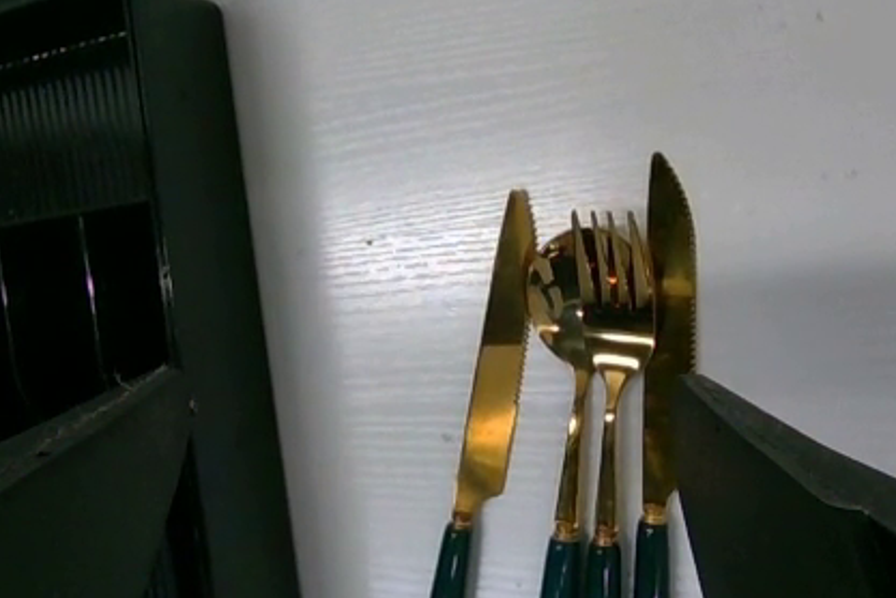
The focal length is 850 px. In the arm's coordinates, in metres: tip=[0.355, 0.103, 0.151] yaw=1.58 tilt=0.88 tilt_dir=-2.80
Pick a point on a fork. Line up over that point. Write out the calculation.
Fork: pixel (617, 321)
Where the gripper would land: (586, 324)
Offset right in the image ≈ 0.009 m
Offset up in the image ≈ 0.001 m
Image right, in the arm's axes = (cos(yaw), sin(yaw)) = (cos(1.58), sin(1.58)) = (-0.009, 1.000)
Image up, in the arm's axes = (-sin(yaw), cos(yaw)) = (-1.000, -0.009)
Move = offset right × image right + offset up × image up = 0.009 × (-0.009, 1.000) + 0.001 × (-1.000, -0.009) = (-0.001, 0.009) m
Target = tip + move = (0.355, 0.103) + (-0.001, 0.009) = (0.354, 0.112) m
Distance to move = √((-0.001)² + 0.009²) = 0.009 m
Lined up before the move (within 0.02 m)? 0.009 < 0.02, so yes
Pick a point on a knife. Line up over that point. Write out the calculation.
Knife: pixel (493, 407)
Where the gripper would land: (586, 324)
Offset right in the image ≈ -0.034 m
Offset up in the image ≈ -0.031 m
Image right, in the arm's axes = (cos(yaw), sin(yaw)) = (cos(1.58), sin(1.58)) = (-0.009, 1.000)
Image up, in the arm's axes = (-sin(yaw), cos(yaw)) = (-1.000, -0.009)
Move = offset right × image right + offset up × image up = -0.034 × (-0.009, 1.000) + (-0.031) × (-1.000, -0.009) = (0.031, -0.034) m
Target = tip + move = (0.355, 0.103) + (0.031, -0.034) = (0.386, 0.069) m
Distance to move = √(0.031² + (-0.034)²) = 0.046 m
Lined up before the move (within 0.02 m)? 0.046 ≥ 0.02, so no
